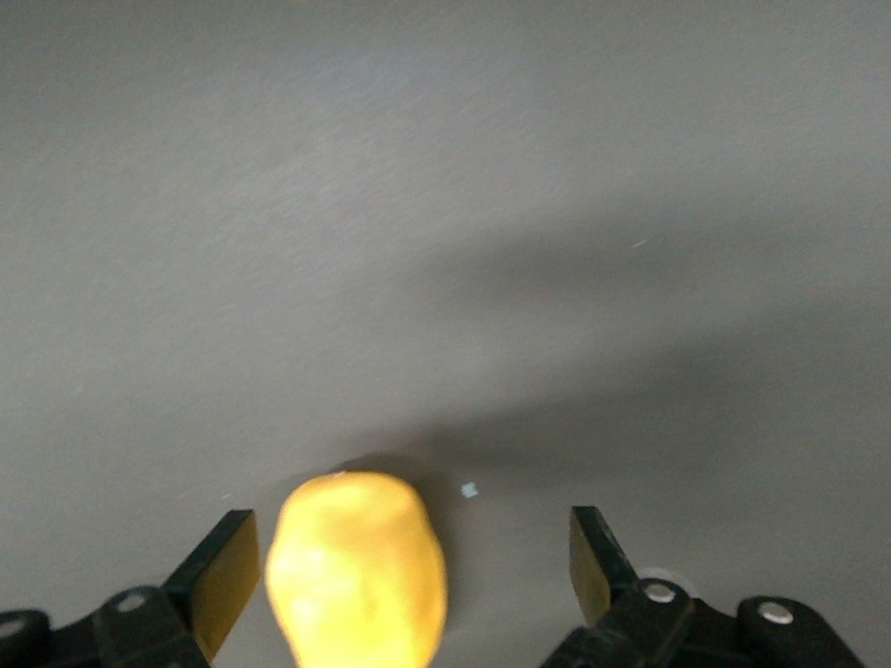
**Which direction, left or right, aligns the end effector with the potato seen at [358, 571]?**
left

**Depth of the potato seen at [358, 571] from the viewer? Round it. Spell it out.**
seven inches

